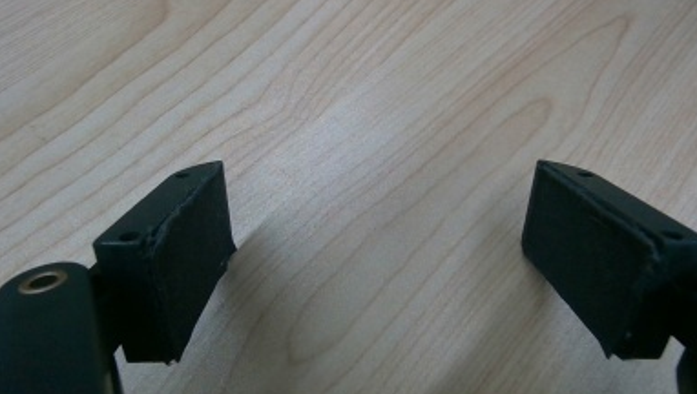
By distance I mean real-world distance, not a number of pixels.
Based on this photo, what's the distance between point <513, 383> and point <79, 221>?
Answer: around 12.0 cm
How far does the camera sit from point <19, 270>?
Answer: around 10.5 cm
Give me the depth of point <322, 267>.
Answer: around 10.2 cm
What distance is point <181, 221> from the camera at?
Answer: around 7.2 cm
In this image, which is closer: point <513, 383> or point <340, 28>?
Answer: point <513, 383>
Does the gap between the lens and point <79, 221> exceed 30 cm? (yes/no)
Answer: no
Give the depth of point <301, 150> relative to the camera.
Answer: around 11.7 cm
